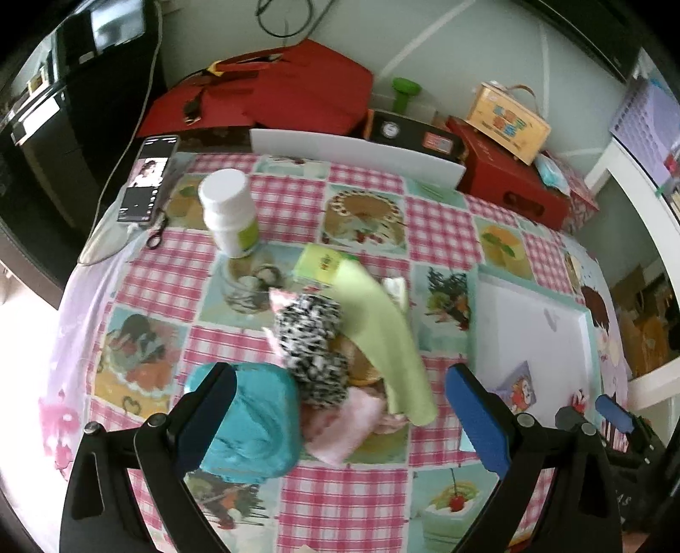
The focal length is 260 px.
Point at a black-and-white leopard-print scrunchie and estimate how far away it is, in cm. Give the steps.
Location: (305, 327)
Opposite edges: (303, 294), (319, 406)
Span in the image = sqrt((319 - 303)^2 + (406 - 294)^2) = 113 px
Physical span: about 9.1 cm
Distance from the camera = focal length * physical span / span in the image = 260 * 9.1 / 113 = 20.9 cm
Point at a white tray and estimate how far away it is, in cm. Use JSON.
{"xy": [520, 321], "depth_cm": 30.9}
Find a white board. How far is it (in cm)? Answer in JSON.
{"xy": [345, 150], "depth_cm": 42.0}
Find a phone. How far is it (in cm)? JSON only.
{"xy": [138, 206], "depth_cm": 29.7}
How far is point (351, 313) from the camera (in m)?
0.22
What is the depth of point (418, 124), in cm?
37.6
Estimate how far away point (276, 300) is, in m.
0.26
